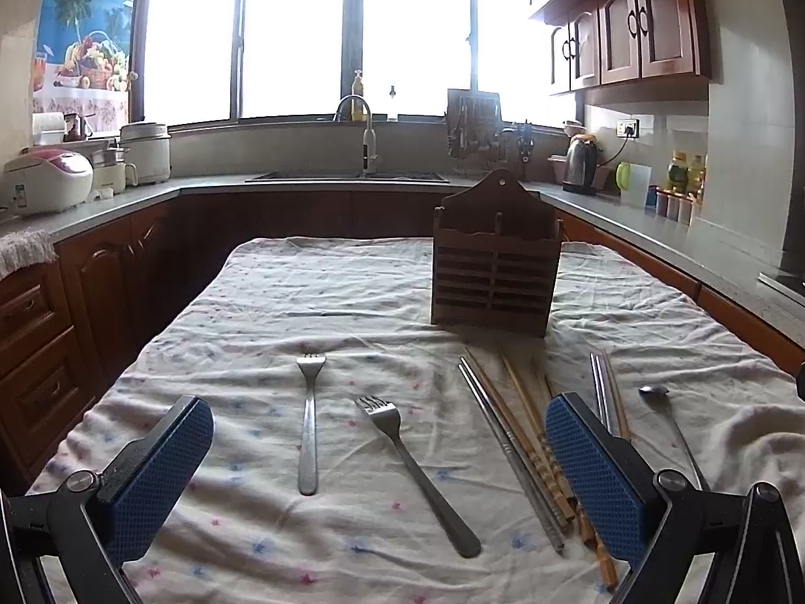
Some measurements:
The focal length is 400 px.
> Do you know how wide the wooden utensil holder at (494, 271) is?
~14.6 centimeters
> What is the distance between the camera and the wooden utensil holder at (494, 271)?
~44.2 centimeters
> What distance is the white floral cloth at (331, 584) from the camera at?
~17.0 centimeters
